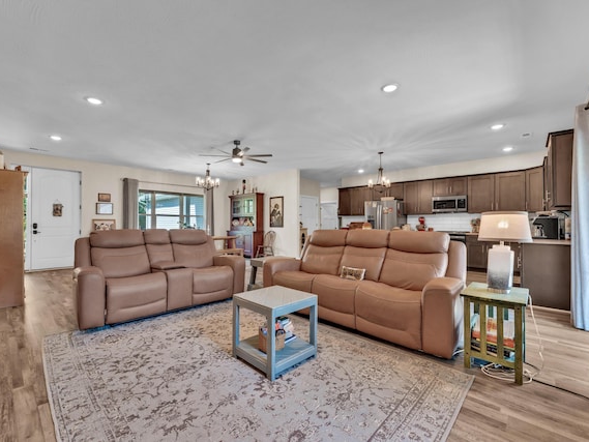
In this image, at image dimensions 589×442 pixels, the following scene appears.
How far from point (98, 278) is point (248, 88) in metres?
2.48

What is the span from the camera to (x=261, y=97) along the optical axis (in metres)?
3.27

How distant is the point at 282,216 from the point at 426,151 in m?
3.83

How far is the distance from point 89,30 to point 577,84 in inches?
177

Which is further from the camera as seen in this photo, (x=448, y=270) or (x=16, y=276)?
(x=16, y=276)

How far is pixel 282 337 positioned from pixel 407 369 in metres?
0.96

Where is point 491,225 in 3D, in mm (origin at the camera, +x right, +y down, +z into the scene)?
(1519, 32, 2265)

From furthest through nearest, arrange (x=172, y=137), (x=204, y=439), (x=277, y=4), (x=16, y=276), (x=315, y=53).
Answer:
(x=172, y=137) > (x=16, y=276) > (x=315, y=53) > (x=277, y=4) > (x=204, y=439)

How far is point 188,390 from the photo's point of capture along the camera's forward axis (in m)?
1.85

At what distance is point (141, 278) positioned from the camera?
3126 millimetres

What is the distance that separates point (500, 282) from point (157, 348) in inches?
112

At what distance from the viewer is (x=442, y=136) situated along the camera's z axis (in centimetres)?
471

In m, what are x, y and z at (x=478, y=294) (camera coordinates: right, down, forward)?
(1.37, 0.55, 2.17)

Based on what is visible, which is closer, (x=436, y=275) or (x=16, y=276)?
(x=436, y=275)

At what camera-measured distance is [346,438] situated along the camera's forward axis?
1.47 metres

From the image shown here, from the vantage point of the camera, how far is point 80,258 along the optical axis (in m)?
3.21

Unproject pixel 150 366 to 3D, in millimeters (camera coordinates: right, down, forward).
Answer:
(-1097, 1110, 2142)

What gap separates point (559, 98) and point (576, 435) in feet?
11.4

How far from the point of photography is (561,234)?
3980mm

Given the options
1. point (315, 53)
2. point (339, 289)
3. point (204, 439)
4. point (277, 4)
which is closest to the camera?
point (204, 439)

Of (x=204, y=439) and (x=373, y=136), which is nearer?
(x=204, y=439)

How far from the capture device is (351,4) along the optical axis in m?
1.89

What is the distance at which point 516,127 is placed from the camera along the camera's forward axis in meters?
4.35
